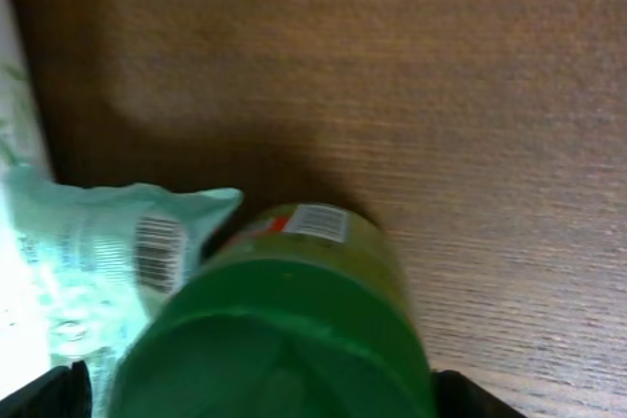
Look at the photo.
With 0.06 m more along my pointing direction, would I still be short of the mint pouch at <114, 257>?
Nope
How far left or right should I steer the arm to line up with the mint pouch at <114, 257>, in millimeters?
39 mm left
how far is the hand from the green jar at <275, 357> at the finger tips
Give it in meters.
~0.026 m
